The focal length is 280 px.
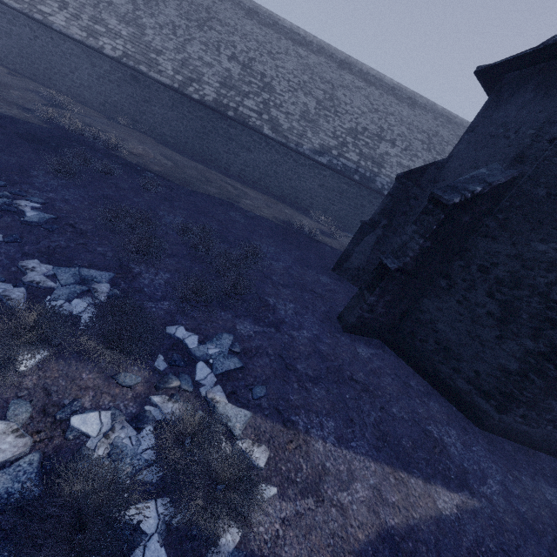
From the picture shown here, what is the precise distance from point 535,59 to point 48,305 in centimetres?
1094

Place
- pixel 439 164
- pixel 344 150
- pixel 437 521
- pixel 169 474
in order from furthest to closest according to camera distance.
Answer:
pixel 344 150 > pixel 439 164 > pixel 437 521 > pixel 169 474

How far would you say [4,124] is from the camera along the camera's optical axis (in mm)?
9445

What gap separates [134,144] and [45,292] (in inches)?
453

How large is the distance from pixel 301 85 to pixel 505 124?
14089mm

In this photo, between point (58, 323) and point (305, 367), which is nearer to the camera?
point (58, 323)

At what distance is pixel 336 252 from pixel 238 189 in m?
6.29

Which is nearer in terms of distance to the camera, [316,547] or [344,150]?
[316,547]

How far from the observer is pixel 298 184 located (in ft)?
55.3

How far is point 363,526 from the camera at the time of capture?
3877mm

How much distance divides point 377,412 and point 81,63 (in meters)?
21.3

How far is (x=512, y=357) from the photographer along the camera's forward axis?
622cm

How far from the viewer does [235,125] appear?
15.7 m

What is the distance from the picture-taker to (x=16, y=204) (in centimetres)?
621

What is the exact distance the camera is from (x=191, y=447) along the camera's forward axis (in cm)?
359

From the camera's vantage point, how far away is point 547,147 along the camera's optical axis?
555cm

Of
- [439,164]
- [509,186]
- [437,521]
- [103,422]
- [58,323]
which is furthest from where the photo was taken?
[439,164]

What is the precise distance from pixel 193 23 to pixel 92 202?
614 inches

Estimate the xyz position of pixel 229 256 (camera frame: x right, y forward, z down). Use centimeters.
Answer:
(-137, 777, -62)

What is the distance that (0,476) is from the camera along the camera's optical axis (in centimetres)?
277

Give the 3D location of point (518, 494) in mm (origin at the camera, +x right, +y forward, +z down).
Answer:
(4796, 5570, 4326)

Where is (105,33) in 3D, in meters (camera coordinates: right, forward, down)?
(-9.21, 14.84, -13.06)

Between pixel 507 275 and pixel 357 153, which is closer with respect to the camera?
pixel 507 275
